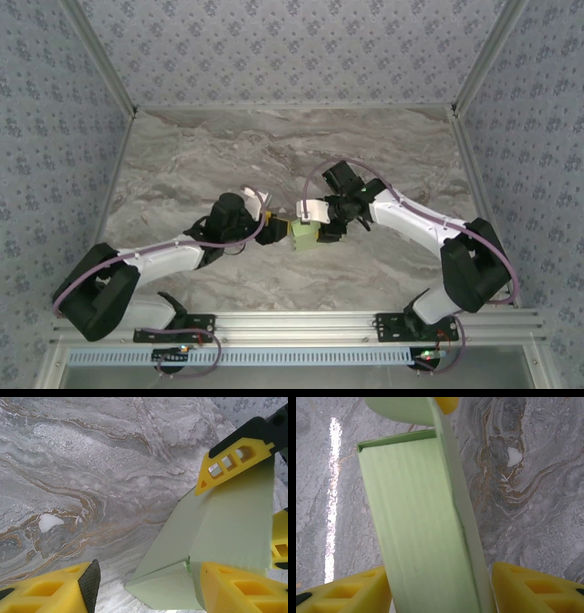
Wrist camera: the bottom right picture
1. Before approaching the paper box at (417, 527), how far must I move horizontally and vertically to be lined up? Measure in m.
Shift it 0.010 meters to the left and 0.034 meters up.
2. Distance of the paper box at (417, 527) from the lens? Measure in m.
The camera is 0.069 meters from the paper box at (417, 527).
